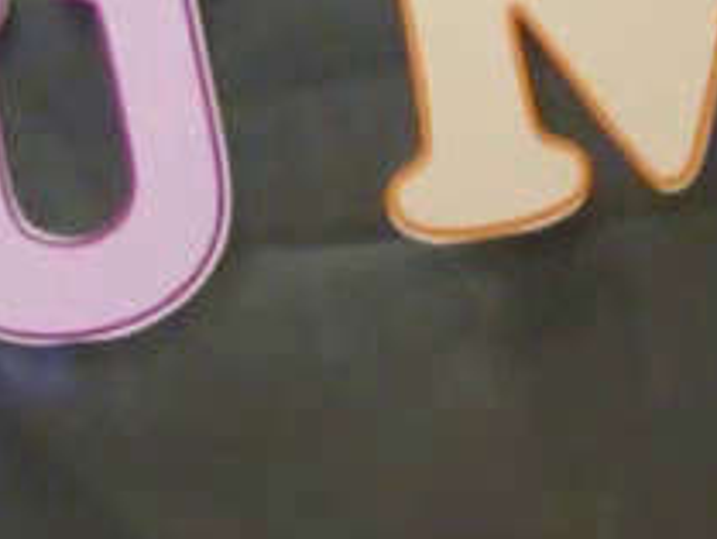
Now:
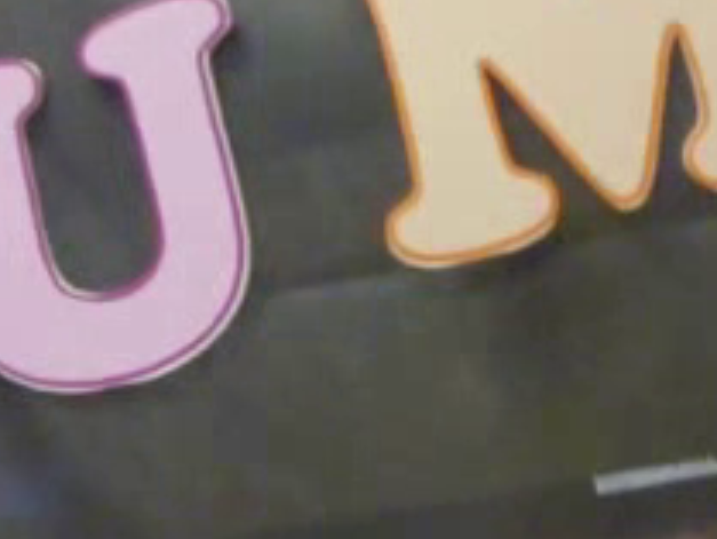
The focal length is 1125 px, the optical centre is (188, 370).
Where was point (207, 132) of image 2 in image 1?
[189, 64]
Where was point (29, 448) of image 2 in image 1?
out of view
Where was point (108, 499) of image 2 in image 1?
[68, 465]
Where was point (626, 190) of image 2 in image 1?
[670, 169]
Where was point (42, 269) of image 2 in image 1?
[3, 206]
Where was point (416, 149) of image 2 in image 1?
[429, 101]
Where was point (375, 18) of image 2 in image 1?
out of view
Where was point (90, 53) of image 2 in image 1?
out of view
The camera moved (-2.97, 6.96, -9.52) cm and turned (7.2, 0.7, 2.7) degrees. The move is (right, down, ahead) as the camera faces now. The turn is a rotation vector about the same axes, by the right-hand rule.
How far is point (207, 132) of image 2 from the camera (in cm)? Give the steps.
Match in image 1: (189, 64)
Lens distortion: too large to triangulate
Estimated depth ≈ 83.1 cm
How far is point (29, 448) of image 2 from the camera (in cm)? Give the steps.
Match in image 1: out of view, so can't triangulate
Estimated depth ≈ 89.5 cm
